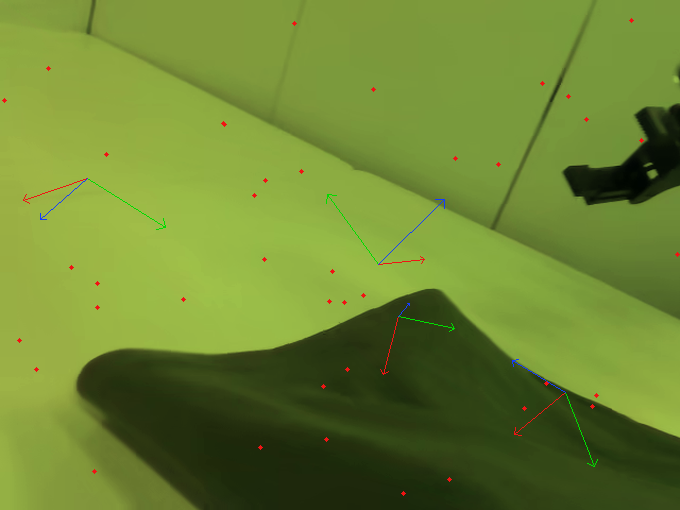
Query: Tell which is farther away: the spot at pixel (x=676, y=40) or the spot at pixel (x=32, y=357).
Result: It would be the spot at pixel (x=676, y=40).
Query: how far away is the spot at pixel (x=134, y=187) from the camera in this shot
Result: Estimated at 56.9 cm.
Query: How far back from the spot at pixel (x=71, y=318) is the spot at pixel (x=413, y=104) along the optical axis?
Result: Depth difference is 55.0 cm.
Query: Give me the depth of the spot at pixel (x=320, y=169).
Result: 84.1 cm.
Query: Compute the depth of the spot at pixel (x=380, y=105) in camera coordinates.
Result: About 93.5 cm from the camera.
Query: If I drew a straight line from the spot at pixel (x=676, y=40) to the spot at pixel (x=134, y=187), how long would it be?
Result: My estimate is 61.7 cm.
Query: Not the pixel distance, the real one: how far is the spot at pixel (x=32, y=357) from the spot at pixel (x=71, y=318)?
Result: About 4.4 cm.
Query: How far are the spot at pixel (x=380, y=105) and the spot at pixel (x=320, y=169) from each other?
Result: Roughly 16.4 cm in a straight line.
